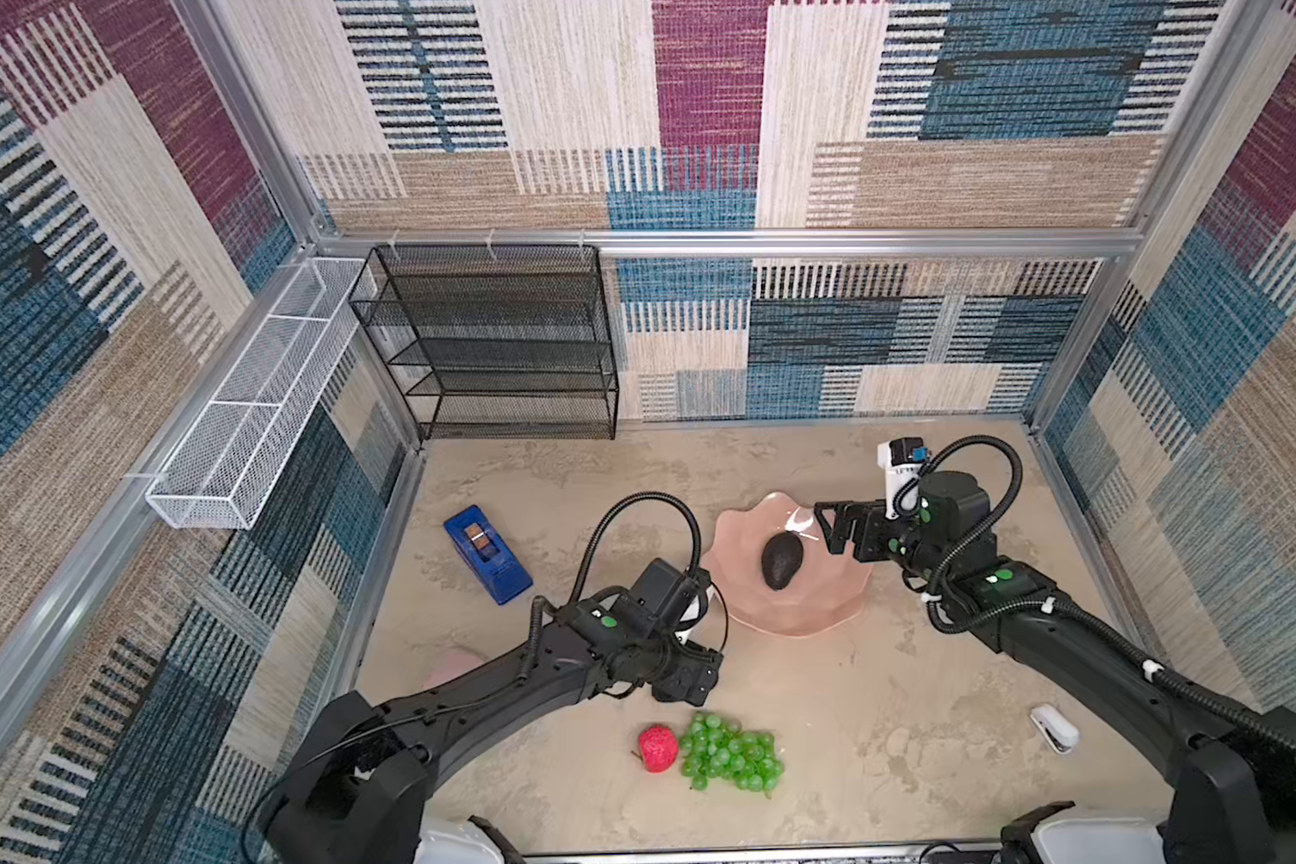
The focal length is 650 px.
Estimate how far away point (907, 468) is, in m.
0.741
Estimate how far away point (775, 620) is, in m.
0.964
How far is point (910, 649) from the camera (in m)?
0.955
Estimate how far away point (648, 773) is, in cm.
82.3
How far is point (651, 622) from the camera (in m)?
0.654
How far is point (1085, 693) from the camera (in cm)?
53.0
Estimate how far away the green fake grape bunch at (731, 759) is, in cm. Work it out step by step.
Endpoints: (680, 746), (782, 772)
Actual size ≈ 13.1 cm
Size in the image = √((782 − 680)² + (772 − 746)²) = 105 px
Depth = focal length × actual size ÷ size in the image = 650 × 13.1 ÷ 105 = 81.1 cm
